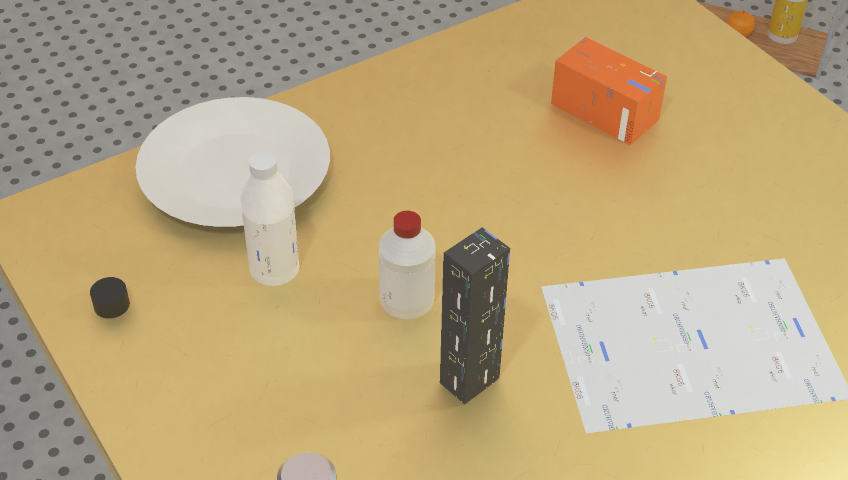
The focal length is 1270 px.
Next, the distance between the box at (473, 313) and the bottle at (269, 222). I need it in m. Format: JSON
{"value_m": 0.28}
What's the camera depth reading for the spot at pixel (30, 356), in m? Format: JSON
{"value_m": 2.23}
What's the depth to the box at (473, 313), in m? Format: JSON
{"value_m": 1.25}
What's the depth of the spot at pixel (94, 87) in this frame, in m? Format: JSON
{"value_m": 2.75}
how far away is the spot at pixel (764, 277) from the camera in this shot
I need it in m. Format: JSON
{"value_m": 1.48}
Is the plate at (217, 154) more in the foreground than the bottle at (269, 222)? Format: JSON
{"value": false}
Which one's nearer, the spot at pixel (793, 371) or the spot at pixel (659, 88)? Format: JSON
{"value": "spot at pixel (793, 371)"}
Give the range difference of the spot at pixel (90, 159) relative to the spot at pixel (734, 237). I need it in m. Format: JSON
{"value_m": 1.06}
